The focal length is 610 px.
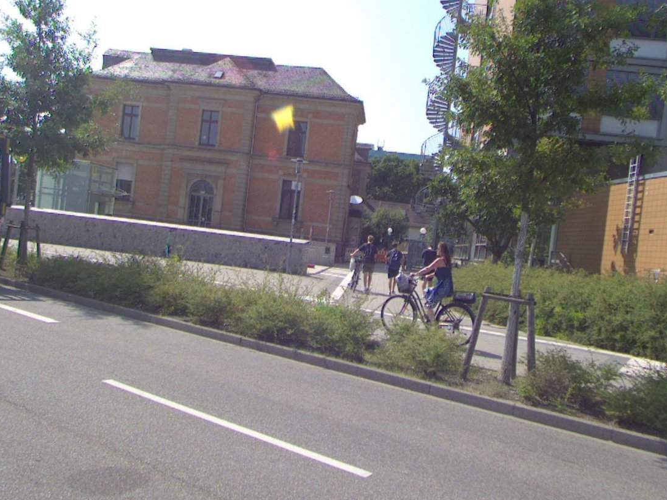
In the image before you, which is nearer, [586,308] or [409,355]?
[409,355]

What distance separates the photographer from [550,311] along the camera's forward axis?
44.5 feet

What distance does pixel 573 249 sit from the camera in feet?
95.8

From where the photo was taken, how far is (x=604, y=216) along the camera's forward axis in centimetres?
2653

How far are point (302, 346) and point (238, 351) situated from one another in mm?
1009

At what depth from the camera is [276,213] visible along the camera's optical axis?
42.4 metres

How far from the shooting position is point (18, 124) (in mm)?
13585

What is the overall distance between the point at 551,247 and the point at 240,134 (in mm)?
21763

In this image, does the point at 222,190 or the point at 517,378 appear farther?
the point at 222,190

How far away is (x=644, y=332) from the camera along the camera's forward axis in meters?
11.8

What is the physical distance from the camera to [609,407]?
6693 mm

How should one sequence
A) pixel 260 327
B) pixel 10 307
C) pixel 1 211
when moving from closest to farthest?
1. pixel 260 327
2. pixel 10 307
3. pixel 1 211

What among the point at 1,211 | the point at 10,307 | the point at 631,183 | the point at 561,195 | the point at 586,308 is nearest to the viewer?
the point at 561,195

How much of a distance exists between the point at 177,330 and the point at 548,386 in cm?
549

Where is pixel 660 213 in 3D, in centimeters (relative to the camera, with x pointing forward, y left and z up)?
(2227, -1178, 127)

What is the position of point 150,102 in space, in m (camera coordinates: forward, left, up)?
(43.22, 13.23, 10.18)

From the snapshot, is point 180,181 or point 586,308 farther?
point 180,181

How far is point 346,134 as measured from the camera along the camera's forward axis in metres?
42.0

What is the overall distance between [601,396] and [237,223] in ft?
120

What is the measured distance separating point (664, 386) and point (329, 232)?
116 ft

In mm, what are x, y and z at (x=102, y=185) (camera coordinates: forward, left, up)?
(35242, 13663, 3653)

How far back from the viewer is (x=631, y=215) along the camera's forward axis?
947 inches

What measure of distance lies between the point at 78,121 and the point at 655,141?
12.2 meters
